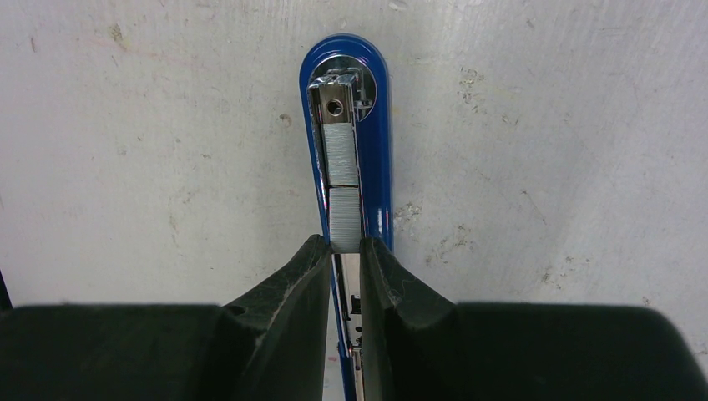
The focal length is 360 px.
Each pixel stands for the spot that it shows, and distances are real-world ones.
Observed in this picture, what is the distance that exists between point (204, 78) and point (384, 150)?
86mm

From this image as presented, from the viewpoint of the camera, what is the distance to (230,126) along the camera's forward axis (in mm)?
170

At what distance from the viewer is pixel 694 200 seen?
159 millimetres

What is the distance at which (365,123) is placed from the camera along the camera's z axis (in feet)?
0.48

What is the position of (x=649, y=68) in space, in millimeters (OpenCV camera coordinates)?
(116, -51, 140)

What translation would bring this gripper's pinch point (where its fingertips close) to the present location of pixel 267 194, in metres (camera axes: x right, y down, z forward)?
(-0.039, -0.021, 0.033)

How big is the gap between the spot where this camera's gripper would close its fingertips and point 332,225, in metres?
0.01

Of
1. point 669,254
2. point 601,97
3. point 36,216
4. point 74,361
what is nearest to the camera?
point 74,361

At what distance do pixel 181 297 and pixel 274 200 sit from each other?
0.09 meters

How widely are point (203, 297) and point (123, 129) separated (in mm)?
104

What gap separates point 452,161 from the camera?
0.16m

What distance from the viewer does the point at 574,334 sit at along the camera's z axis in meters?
0.03

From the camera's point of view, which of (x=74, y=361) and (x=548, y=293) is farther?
(x=548, y=293)

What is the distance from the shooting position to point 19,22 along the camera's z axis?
161 millimetres

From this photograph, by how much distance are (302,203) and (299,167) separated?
19 mm

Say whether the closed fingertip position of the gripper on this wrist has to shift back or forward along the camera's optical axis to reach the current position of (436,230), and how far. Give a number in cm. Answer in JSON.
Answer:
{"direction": "forward", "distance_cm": 3.0}

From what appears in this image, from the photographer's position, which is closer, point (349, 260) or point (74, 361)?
point (74, 361)

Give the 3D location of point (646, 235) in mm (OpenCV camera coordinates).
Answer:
(138, 17, 168)

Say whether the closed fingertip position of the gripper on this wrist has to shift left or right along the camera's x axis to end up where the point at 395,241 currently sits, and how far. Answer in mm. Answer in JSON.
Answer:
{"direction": "right", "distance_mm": 25}

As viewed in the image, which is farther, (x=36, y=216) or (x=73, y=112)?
(x=36, y=216)

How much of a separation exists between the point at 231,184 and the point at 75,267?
12.4cm

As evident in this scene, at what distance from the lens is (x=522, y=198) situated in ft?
0.55

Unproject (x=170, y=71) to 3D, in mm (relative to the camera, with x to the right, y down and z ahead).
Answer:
(-81, -58, 162)

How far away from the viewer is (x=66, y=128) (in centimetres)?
17.9

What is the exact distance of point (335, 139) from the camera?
5.33 inches

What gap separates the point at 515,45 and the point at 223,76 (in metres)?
0.12

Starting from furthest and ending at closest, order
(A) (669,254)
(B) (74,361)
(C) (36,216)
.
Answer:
(C) (36,216) > (A) (669,254) > (B) (74,361)
